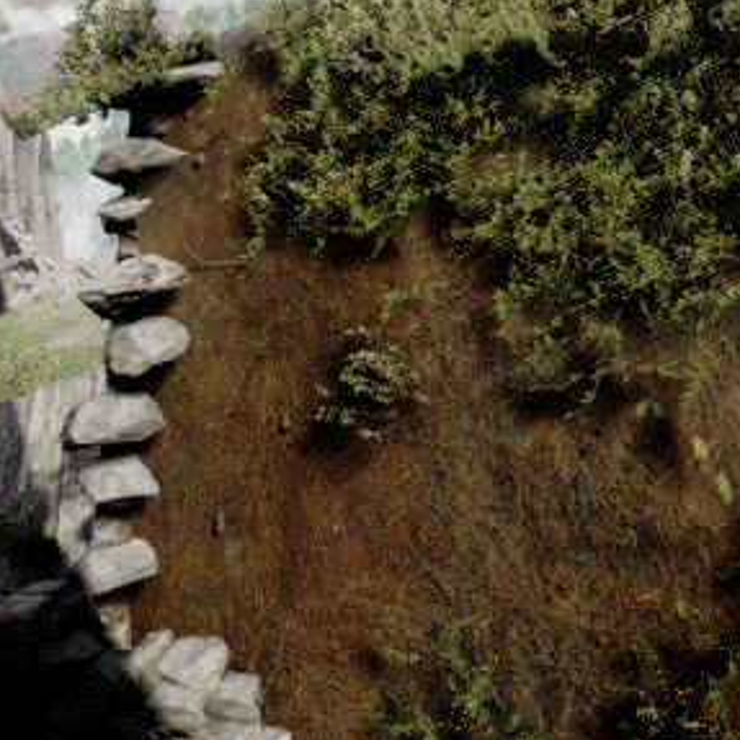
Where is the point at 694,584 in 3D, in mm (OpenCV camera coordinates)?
(898, 588, 2354)

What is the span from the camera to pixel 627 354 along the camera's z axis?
8.25ft

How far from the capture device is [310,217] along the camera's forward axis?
303 cm

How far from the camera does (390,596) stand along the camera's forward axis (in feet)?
9.03

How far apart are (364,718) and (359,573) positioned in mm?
448

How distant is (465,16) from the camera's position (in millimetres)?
2760

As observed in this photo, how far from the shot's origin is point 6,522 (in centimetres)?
550

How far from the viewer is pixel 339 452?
2953 millimetres

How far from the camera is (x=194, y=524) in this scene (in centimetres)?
321

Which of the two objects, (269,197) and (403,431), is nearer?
(403,431)

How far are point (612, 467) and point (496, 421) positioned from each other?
15.0 inches

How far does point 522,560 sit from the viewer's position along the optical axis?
8.43 ft

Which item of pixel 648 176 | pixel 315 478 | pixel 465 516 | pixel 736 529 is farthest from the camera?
pixel 315 478

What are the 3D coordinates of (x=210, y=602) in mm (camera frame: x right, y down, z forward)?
(-613, 879, 3192)

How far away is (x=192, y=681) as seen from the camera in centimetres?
285

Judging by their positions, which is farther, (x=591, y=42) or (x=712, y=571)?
(x=591, y=42)

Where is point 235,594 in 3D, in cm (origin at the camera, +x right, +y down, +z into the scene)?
(-51, 84, 315)

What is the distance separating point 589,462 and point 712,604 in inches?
19.5

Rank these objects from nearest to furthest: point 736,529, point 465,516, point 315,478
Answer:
point 736,529 → point 465,516 → point 315,478

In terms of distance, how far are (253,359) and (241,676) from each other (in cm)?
112

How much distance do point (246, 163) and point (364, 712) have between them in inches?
79.1

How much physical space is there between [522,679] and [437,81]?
197cm

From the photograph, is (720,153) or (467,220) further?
(467,220)
